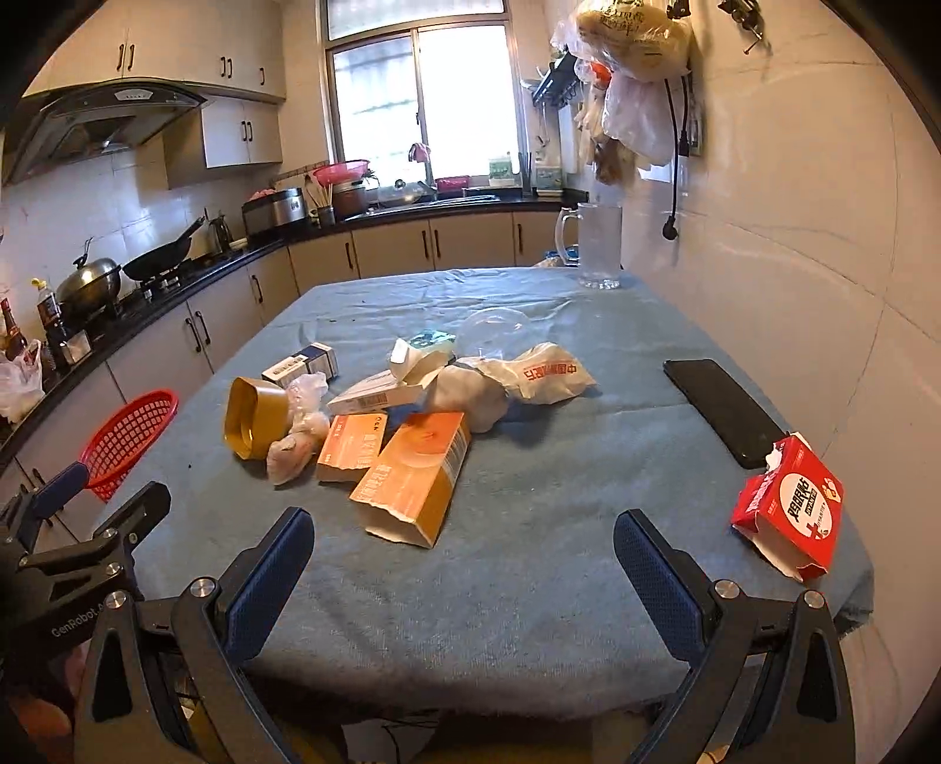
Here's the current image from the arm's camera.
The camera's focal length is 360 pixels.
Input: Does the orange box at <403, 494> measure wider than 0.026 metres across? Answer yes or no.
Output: yes
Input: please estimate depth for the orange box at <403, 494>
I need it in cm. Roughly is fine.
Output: ~21 centimetres
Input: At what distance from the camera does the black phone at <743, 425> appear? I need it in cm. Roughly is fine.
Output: ~25 centimetres
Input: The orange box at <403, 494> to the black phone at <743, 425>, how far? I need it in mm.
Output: ~294 millimetres
